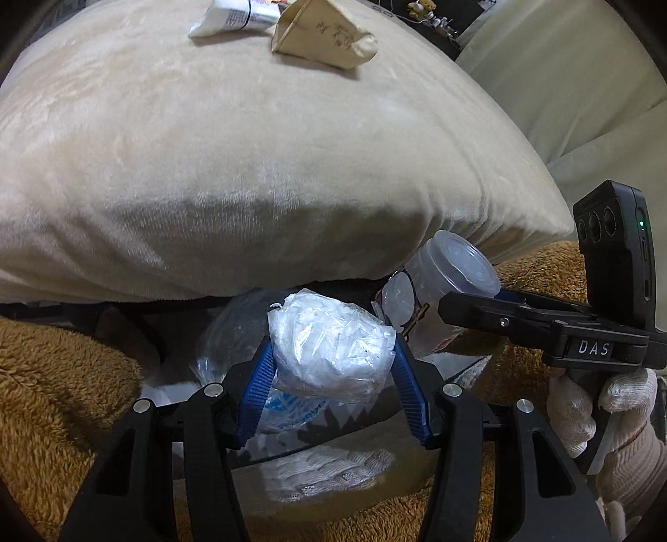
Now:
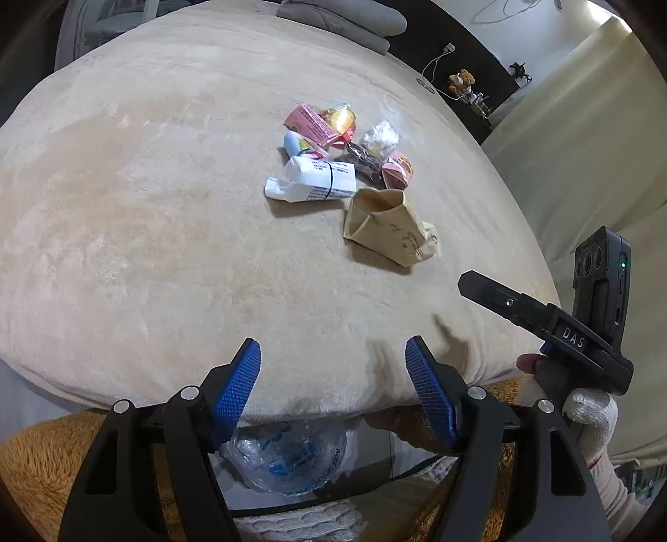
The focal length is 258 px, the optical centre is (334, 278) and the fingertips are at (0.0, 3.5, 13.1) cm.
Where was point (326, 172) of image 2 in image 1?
[243, 1]
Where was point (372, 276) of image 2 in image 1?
[307, 74]
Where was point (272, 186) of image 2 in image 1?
[194, 28]
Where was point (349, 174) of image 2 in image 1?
[270, 6]
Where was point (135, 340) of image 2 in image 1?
[40, 148]
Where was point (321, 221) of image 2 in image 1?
[247, 44]
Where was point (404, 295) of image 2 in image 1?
[351, 93]
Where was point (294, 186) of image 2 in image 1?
[210, 11]
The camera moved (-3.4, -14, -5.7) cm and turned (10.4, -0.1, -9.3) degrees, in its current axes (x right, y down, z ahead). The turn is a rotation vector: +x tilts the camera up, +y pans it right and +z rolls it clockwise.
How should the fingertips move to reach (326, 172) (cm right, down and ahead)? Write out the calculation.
Match in image 1: (243, 1)
Lens distortion: too large to triangulate
Depth by eye ≈ 21.4 cm
Right of the camera ≈ -0.7 cm
Down from the camera ≈ -9.3 cm
From the fingertips = (right, down, depth) − fingertips = (-0.7, -9.3, 21.4) − (0.0, 3.5, 13.1) = (-0.7, -12.8, 8.3) cm
Is that point where the fingertips would close? no
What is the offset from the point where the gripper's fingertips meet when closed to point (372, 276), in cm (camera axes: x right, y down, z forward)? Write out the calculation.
Match in image 1: (307, 74)
Lens distortion: too large to triangulate
Depth by eye ≈ 25.4 cm
Right of the camera = (x − centre x) × depth / focal length = (372 − 334) × 25.4 / 258 = 3.7 cm
Down from the camera = (y − centre y) × depth / focal length = (276 − 278) × 25.4 / 258 = -0.2 cm
From the fingertips = (right, down, depth) − fingertips = (3.7, -0.2, 25.4) − (0.0, 3.5, 13.1) = (3.7, -3.7, 12.3) cm
Is that point where the fingertips would close? no
